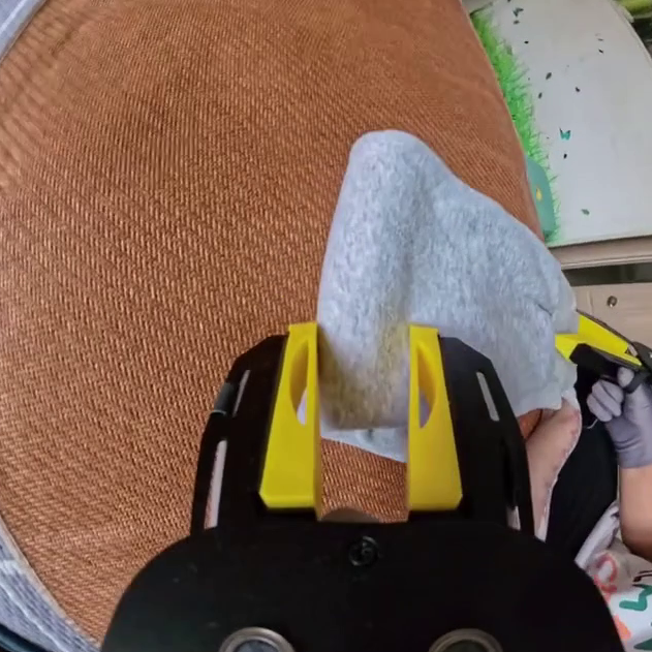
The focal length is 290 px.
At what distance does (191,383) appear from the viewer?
0.829ft

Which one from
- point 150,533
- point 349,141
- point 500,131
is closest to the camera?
point 150,533

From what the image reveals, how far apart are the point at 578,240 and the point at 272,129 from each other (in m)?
2.174

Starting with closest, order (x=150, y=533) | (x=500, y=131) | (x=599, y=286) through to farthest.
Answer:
(x=150, y=533) < (x=500, y=131) < (x=599, y=286)

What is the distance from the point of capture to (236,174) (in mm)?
270

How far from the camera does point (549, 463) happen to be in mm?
429

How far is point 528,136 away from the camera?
1.565 meters

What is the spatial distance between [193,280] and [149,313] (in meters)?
0.051

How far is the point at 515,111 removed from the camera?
1.561 m

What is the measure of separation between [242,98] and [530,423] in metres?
0.740

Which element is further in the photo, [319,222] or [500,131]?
[500,131]

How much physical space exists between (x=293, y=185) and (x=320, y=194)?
0.109ft

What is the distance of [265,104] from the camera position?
27.8 cm

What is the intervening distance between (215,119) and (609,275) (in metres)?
2.498

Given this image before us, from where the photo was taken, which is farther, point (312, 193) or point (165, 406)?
point (312, 193)

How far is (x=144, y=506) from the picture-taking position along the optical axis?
0.221 meters

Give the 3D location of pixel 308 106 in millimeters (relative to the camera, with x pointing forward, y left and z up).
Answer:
(302, 30, 271)

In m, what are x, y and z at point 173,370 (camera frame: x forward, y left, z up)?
(0.246, 0.140, -0.039)

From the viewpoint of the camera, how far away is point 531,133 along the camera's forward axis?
1536 mm

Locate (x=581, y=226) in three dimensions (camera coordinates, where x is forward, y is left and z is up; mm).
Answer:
(1416, -1721, 700)

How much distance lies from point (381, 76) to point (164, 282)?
1.413ft

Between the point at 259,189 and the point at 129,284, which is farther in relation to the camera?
the point at 259,189

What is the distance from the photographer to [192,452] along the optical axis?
9.76 inches
